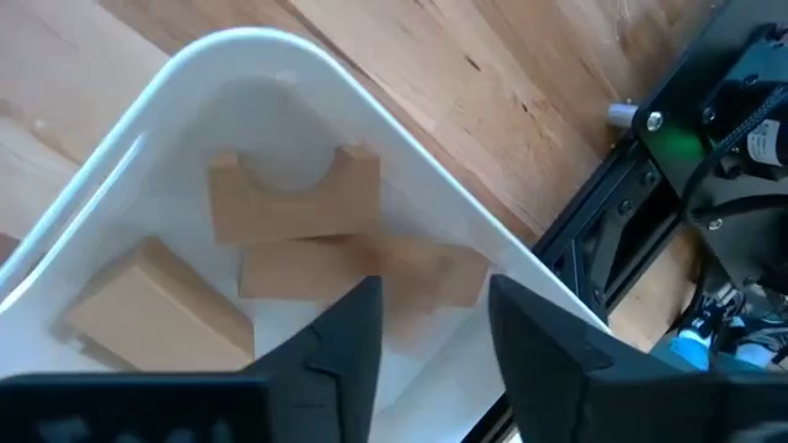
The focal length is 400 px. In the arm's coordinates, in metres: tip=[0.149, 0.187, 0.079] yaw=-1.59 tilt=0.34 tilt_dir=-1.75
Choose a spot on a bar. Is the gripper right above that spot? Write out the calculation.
Bar: pixel (155, 307)
Spot straight below the gripper: (359, 188)
Gap right in the image ≈ -0.085 m
Gap up in the image ≈ -0.024 m
Image right, in the arm's axes = (cos(yaw), sin(yaw)) = (cos(-1.59), sin(-1.59)) = (-0.019, -1.000)
Image up, in the arm's axes = (-sin(yaw), cos(yaw)) = (1.000, -0.019)
Move = gap right · image right + gap up · image up = -0.085 · (-0.019, -1.000) + (-0.024) · (1.000, -0.019) = (-0.022, 0.085) m
Target = tip + move = (0.149, 0.187) + (-0.022, 0.085) = (0.127, 0.272) m
Length of the move = √((-0.022)² + 0.085²) = 0.088 m
Lined up (within 0.02 m)? 0.088 ≥ 0.02, so no
